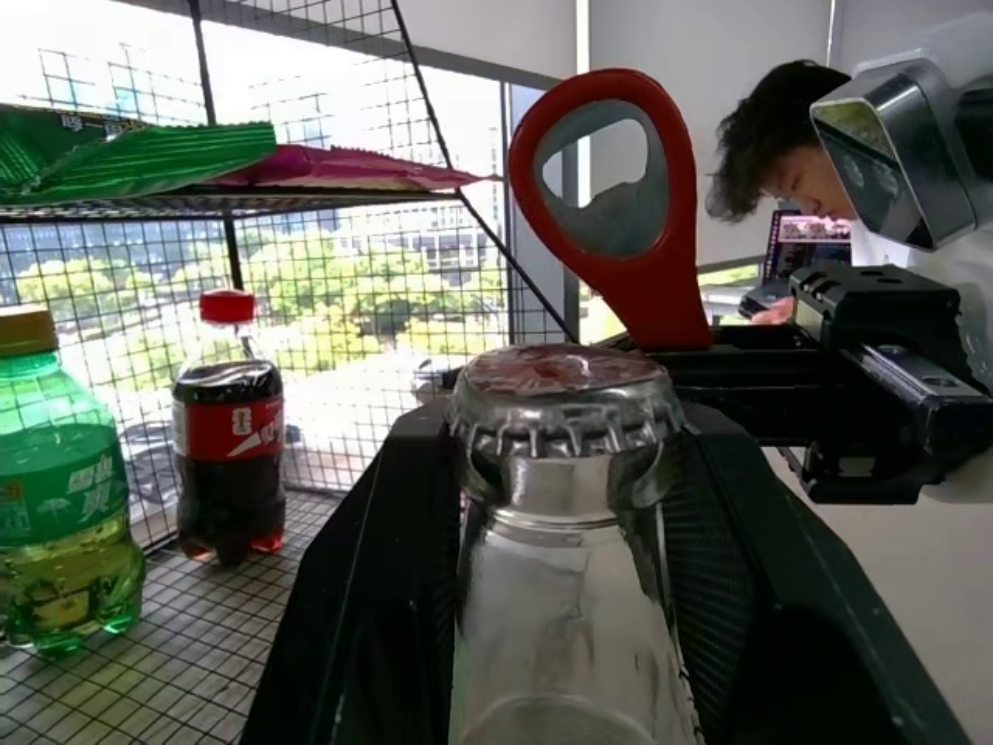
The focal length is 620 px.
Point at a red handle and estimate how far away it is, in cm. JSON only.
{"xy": [649, 287], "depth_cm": 12.2}
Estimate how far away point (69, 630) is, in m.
0.281
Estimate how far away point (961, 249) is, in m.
0.132
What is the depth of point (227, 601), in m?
0.327
